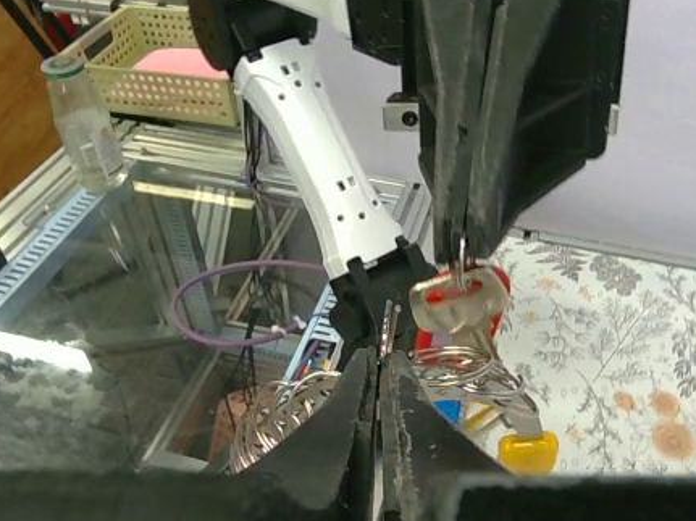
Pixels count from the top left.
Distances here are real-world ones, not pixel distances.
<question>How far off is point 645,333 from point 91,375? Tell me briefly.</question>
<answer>It's about 574 mm.</answer>
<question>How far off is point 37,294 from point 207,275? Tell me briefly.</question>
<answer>It's about 190 mm.</answer>
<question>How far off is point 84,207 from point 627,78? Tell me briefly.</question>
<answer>It's about 675 mm.</answer>
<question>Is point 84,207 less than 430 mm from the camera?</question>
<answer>No</answer>
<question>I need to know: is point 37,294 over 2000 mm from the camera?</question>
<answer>No</answer>
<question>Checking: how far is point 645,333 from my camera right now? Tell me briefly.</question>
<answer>About 651 mm from the camera.</answer>
